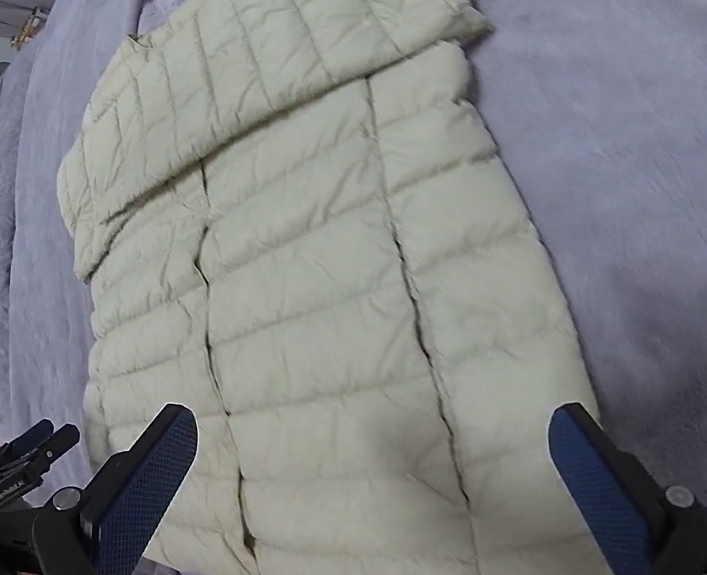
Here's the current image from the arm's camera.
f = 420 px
the depth at the surface at <36, 314>? Use a full sentence. Answer: Relative to the camera, the surface at <36, 314> sits at a depth of 57.2 cm.
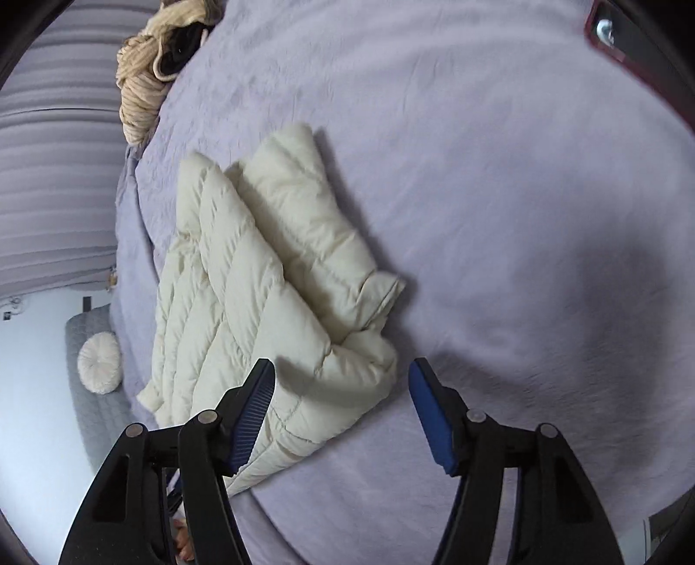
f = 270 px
the depth at the surface at <295, 273>? Use a full sentence. Answer: Relative to the camera, the surface at <295, 273> sits at a depth of 14.1 cm.
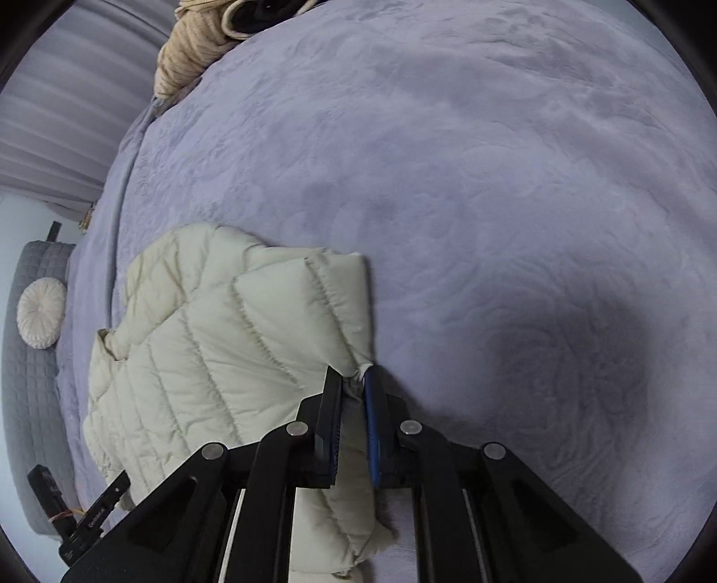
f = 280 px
the depth at the surface at <528, 274>? Use a full sentence. Answer: Relative to the camera, the surface at <528, 274> sits at a depth of 8.3 cm.
